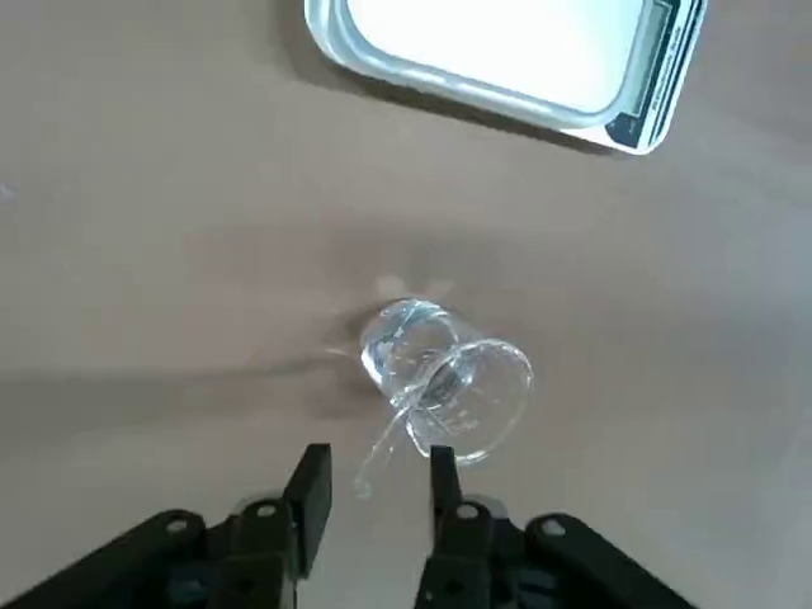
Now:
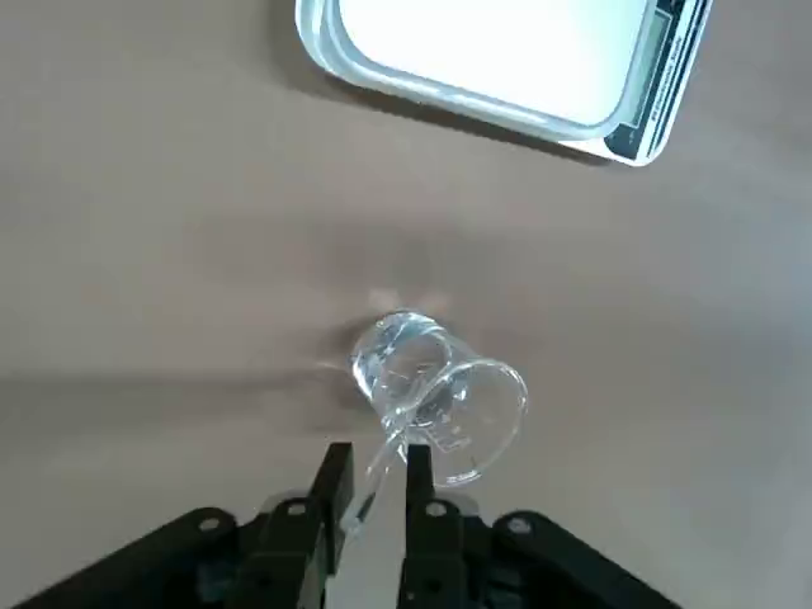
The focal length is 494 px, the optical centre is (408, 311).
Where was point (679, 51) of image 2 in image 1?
[678, 41]
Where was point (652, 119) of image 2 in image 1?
[653, 109]
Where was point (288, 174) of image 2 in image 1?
[298, 163]
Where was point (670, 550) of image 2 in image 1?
[676, 540]
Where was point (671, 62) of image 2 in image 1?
[671, 52]
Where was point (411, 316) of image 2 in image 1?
[417, 303]
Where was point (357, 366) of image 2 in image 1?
[366, 351]
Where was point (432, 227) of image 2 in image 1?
[437, 215]
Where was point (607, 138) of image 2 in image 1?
[608, 126]
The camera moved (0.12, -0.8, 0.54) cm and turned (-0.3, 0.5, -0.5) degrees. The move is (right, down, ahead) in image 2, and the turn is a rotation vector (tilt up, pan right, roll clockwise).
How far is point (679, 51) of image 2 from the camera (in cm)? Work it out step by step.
Same point in image 1: (678, 41)
Lens distortion: small
Corrected for the turn = (678, 41) rotated by (0.3, -0.5, 0.5) degrees = (676, 41)
Parallax in y = 41 - 51 = -10 px
Pixels from centre = 41 - 311 = -270 px
Depth = (focal length * move down - pixels from centre * move ahead) / parallax = (494 * (-0.8) - (-270) * 0.54) / (-10) = (-395.2 - (-145.8)) / (-10) = -249.4 / (-10) = 24.9 cm
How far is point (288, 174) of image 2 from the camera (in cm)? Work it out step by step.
Same point in image 1: (298, 163)
Lens distortion: small
Corrected for the turn = (298, 163) rotated by (0.3, -0.5, 0.5) degrees = (295, 159)
Parallax in y = 159 - 174 = -15 px
Pixels from centre = 159 - 311 = -152 px
Depth = (focal length * move down - pixels from centre * move ahead) / parallax = (494 * (-0.8) - (-152) * 0.54) / (-15) = (-395.2 - (-82.08)) / (-15) = -313.12 / (-15) = 20.9 cm
